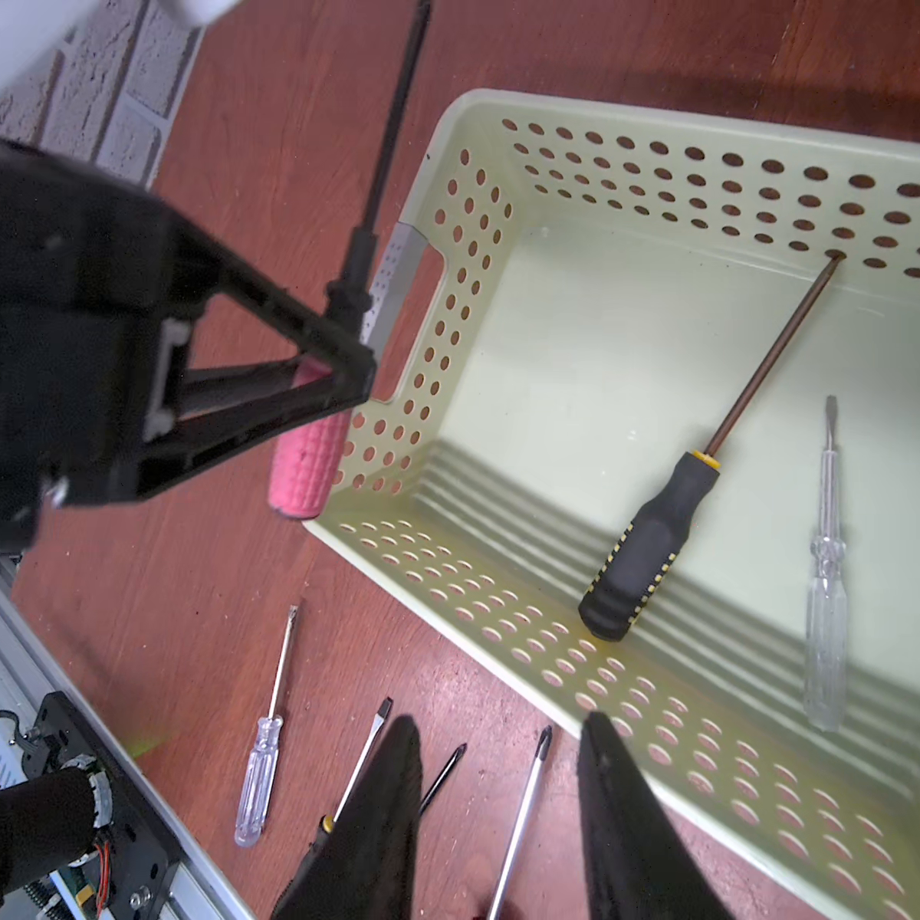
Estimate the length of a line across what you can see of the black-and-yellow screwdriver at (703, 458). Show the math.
Physical span ≈ 18.7 cm
Opposite edges: (593, 634), (828, 261)
Span in pixels = √((828 − 593)² + (634 − 261)²) = 441 px
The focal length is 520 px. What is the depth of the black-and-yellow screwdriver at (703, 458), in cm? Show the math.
Distance from the camera = focal length × physical span ÷ span in pixels = 520 × 18.7 ÷ 441 = 22.0 cm
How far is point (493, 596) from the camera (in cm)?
25.0
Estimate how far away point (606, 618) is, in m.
0.238
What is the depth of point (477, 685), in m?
0.290
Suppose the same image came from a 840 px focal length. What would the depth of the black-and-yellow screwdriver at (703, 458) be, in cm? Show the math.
Distance from the camera = focal length × physical span ÷ span in pixels = 840 × 18.7 ÷ 441 = 35.6 cm
